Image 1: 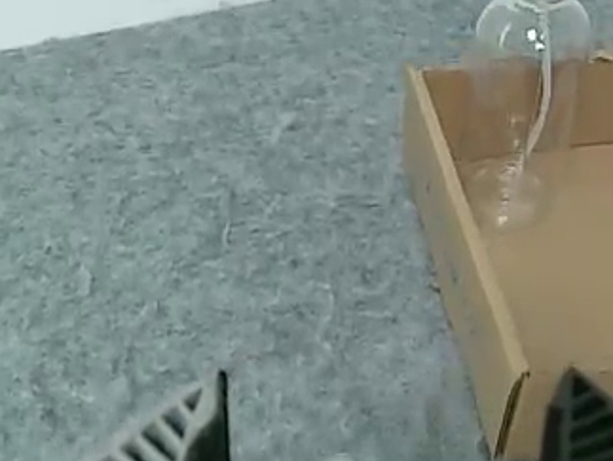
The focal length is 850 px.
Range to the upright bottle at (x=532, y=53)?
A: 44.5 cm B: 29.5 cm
B
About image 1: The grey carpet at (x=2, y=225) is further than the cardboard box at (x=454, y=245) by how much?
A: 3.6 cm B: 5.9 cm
B
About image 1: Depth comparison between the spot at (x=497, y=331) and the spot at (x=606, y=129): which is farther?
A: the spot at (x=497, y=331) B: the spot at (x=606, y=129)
B
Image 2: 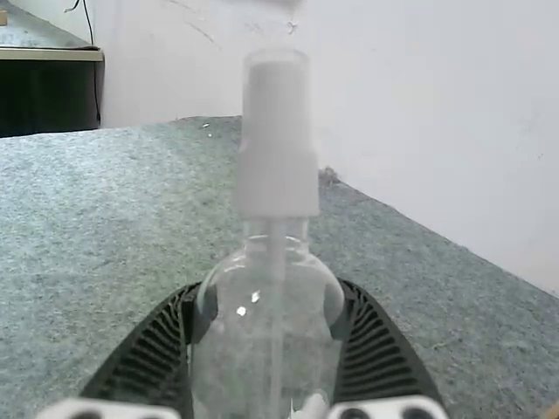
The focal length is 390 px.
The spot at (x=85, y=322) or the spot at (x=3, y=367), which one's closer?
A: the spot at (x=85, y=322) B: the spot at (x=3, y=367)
B
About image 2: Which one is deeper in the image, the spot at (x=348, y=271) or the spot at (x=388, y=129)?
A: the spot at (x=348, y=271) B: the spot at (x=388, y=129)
B
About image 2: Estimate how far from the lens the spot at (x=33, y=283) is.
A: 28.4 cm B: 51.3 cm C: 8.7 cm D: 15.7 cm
A
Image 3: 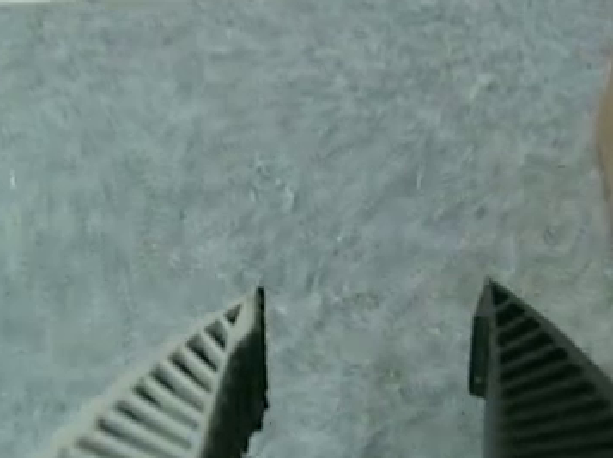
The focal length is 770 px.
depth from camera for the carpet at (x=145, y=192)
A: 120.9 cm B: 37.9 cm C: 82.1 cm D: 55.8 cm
B
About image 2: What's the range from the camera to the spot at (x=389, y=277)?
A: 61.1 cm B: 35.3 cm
B
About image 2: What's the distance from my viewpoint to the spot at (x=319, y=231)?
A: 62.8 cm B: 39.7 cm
B
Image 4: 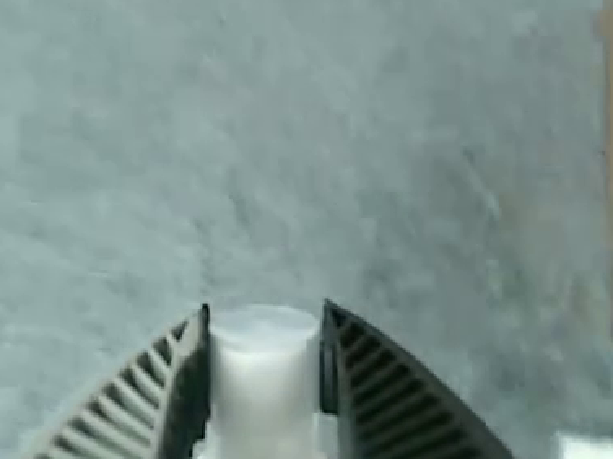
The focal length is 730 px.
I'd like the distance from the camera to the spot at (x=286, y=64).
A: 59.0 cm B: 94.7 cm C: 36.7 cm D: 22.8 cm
C
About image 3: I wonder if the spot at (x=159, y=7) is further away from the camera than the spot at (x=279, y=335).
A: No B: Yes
B
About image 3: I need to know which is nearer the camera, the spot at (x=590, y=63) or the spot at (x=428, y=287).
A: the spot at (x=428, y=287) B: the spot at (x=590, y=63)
A
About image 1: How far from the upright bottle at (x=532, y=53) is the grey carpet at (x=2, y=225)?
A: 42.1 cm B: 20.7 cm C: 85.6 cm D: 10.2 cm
B
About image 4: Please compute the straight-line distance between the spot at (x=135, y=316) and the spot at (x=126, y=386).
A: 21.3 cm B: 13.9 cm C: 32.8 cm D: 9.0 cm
A
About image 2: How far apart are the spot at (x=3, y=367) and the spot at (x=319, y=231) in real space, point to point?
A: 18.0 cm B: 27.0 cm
B
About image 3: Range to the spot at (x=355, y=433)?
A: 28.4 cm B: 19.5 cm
A
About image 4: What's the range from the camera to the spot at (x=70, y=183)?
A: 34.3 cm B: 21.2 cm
A
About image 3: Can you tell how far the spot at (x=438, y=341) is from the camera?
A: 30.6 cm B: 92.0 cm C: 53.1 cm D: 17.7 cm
A
